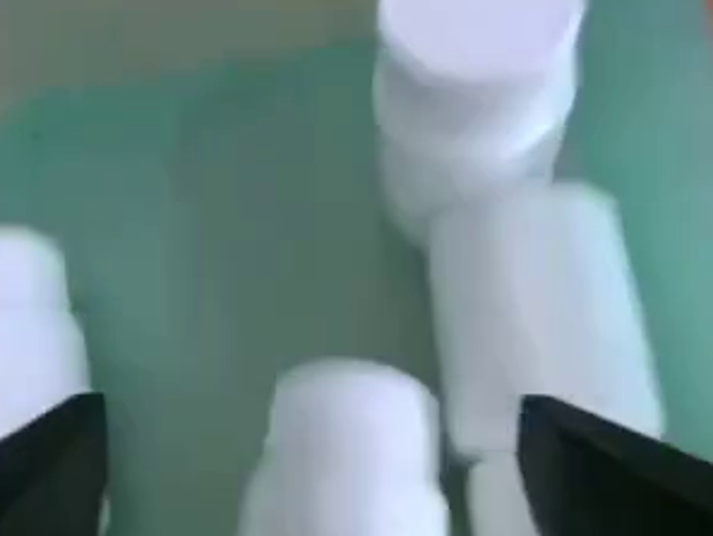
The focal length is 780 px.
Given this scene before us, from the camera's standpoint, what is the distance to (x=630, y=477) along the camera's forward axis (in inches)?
3.29

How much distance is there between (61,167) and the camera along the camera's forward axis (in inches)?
8.79

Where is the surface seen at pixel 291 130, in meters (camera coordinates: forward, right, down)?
(0.222, -0.019, -0.039)

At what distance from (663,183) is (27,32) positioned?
0.20 m

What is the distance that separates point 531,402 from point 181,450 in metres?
0.11

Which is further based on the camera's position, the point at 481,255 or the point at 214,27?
the point at 214,27

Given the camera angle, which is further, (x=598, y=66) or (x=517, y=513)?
(x=598, y=66)

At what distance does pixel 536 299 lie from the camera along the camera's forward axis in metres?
0.15

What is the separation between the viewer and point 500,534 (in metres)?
0.14

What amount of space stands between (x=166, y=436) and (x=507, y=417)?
3.33 inches

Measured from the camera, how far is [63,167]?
0.733ft

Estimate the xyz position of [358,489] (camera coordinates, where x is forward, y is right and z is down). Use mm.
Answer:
(121, 0, 34)

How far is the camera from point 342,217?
209 mm

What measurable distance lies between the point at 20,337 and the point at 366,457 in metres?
0.09

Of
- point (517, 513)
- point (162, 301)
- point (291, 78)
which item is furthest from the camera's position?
point (291, 78)

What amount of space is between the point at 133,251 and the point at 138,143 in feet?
0.12

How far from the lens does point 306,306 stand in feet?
0.65

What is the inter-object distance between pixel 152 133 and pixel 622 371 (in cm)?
14.4

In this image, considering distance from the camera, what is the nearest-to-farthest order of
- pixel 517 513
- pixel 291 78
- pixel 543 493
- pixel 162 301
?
pixel 543 493 < pixel 517 513 < pixel 162 301 < pixel 291 78

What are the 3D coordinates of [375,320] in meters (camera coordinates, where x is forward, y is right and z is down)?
(0.197, 0.004, 0.013)

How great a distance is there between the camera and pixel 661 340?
19.0 cm

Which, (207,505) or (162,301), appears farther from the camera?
(162,301)

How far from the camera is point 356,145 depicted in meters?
0.22
